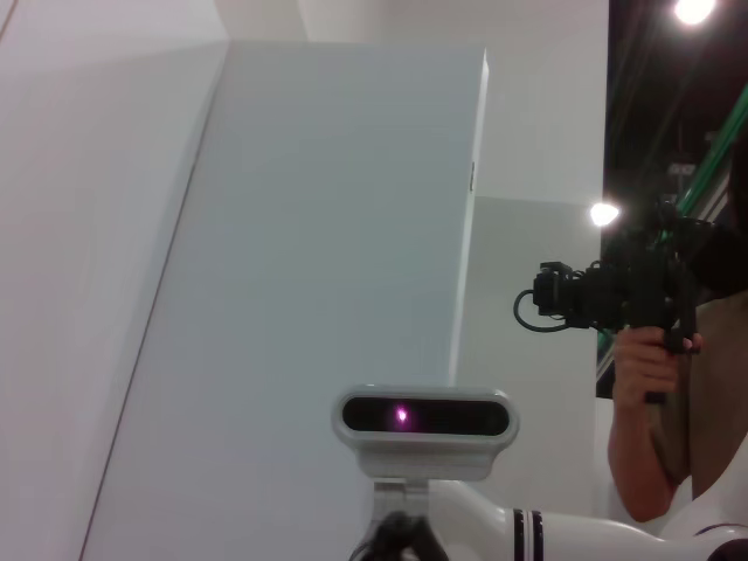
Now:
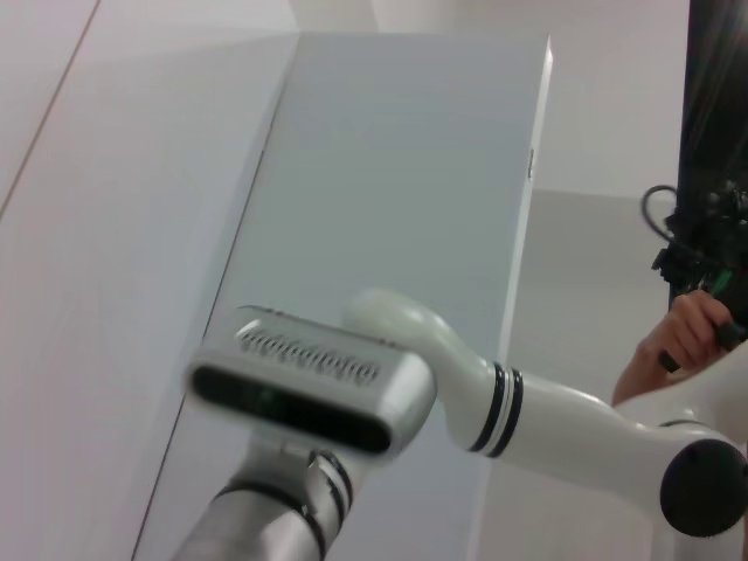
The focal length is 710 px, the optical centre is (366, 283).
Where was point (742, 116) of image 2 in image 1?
[657, 118]
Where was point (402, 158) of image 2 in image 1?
[341, 174]
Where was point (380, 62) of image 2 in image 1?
[314, 74]
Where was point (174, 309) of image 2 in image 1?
[102, 343]
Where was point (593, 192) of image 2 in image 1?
[523, 197]
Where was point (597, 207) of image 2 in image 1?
[528, 212]
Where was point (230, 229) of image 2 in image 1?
[161, 253]
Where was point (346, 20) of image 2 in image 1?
[275, 27]
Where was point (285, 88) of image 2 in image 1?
[215, 100]
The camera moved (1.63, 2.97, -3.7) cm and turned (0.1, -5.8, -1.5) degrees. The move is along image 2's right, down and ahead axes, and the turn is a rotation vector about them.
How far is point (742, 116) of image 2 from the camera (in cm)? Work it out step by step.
Same point in image 1: (657, 118)
Lens distortion: small
Without the rotation = (657, 118) rotated by (-0.1, 5.8, 1.5) degrees = (749, 120)
Disparity in x = 749 - 742 = 7 px, too small to triangulate
Depth by eye ≈ 371.8 cm
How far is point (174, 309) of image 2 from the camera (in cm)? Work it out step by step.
Same point in image 1: (102, 343)
Lens distortion: small
Without the rotation = (102, 343) rotated by (-0.1, 5.8, 1.5) degrees = (180, 337)
Disparity in y = 337 - 309 = 28 px
Pixels from centre = 337 - 283 = 54 px
Depth = (focal length * move down - pixels from centre * move ahead) / disparity = (710 * 2.97 - 54 * (-3.7)) / 28 = (2108.7 - (-199.8)) / 28 = 2308.5 / 28 = 82.4 cm
